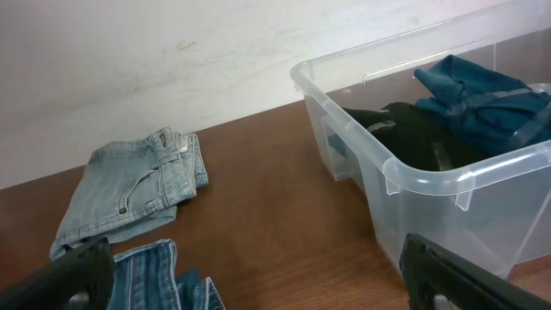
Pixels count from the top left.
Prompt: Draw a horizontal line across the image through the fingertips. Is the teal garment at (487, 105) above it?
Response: Yes

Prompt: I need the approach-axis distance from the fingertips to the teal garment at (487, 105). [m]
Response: 0.219 m

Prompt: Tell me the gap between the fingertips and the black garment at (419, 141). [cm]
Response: 26.0 cm

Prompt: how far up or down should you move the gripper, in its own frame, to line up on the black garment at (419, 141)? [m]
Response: Down: 0.054 m

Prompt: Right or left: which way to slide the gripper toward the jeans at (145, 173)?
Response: Left

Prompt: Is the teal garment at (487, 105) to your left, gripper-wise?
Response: No

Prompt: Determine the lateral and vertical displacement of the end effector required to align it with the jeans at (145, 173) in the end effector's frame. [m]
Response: Left: 0.182 m / down: 0.175 m

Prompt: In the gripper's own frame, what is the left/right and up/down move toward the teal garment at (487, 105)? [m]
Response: Right: 0.234 m / down: 0.023 m

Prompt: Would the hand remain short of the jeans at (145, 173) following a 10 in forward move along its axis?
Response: Yes

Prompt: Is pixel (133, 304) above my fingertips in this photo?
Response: No

